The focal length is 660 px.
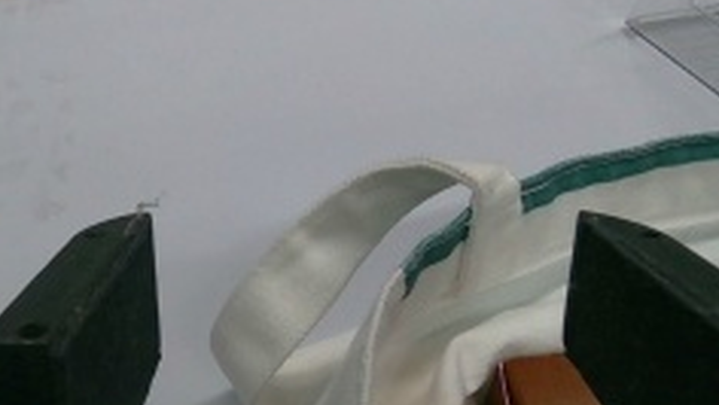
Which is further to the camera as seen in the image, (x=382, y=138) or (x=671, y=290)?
(x=382, y=138)

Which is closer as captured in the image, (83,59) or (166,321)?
(166,321)

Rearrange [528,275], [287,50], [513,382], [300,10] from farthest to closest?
1. [300,10]
2. [287,50]
3. [528,275]
4. [513,382]

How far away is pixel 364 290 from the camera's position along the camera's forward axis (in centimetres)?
25.3

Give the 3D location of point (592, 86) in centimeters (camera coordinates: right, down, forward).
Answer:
(12.7, -6.4, 37.9)

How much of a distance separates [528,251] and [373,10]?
0.256 metres

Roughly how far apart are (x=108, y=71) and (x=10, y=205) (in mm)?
99

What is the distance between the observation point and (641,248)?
9.2cm

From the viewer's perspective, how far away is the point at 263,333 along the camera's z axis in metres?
0.179

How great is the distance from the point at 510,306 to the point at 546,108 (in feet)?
0.639

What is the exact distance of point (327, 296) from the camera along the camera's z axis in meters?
0.181

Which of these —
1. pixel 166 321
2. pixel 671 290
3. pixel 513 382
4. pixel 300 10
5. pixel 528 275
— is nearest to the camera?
pixel 671 290

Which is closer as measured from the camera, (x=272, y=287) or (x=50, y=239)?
(x=272, y=287)

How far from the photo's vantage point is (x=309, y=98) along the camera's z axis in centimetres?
33.4

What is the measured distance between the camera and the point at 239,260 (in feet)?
0.828

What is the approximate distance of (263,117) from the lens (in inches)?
12.51

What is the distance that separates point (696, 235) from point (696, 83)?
205mm

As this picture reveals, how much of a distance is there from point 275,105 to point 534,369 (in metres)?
0.196

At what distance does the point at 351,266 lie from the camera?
7.19 inches

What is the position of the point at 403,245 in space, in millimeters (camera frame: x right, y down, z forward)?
(17, 18, 274)

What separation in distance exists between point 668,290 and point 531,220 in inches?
4.19

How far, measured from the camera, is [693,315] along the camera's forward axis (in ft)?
0.256

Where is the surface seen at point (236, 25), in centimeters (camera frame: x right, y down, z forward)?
(-7.1, -10.0, 37.2)
